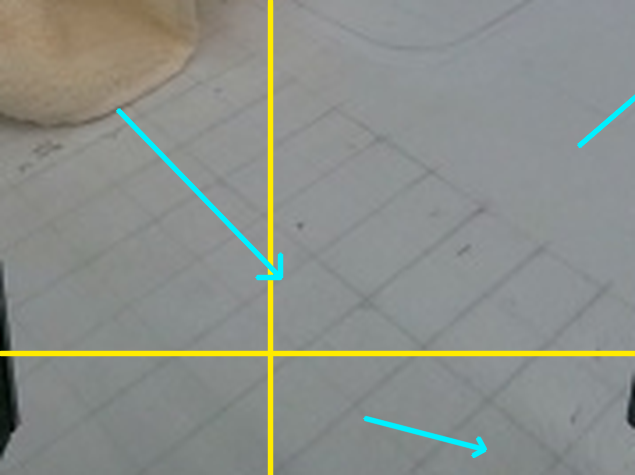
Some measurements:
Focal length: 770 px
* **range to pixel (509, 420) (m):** 0.178
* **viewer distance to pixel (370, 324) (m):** 0.194
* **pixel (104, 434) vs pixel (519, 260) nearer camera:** pixel (104, 434)
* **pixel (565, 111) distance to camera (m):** 0.252
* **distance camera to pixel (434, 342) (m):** 0.191
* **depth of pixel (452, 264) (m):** 0.208
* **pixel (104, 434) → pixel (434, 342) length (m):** 0.082
